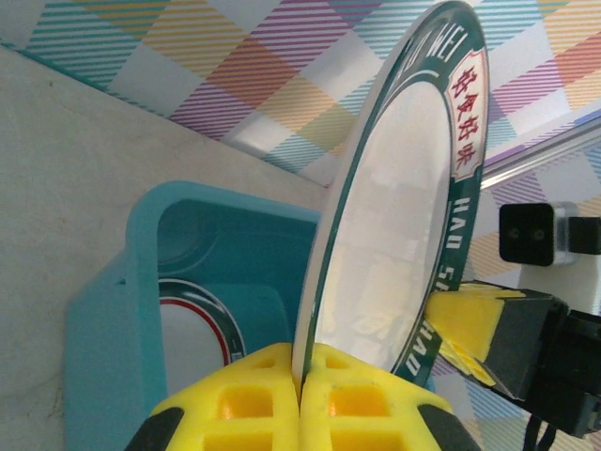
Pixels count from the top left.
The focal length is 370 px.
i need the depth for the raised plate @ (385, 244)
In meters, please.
0.162
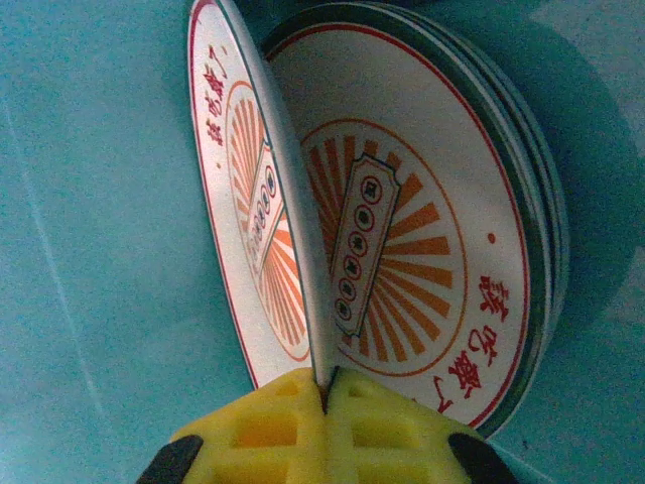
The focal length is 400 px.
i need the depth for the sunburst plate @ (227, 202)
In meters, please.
0.211
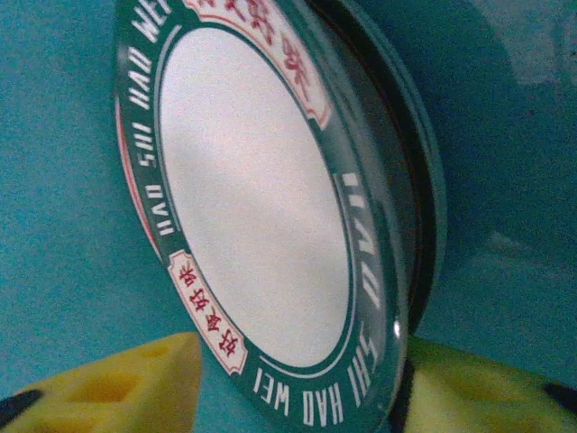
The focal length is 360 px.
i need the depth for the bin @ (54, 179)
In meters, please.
0.186
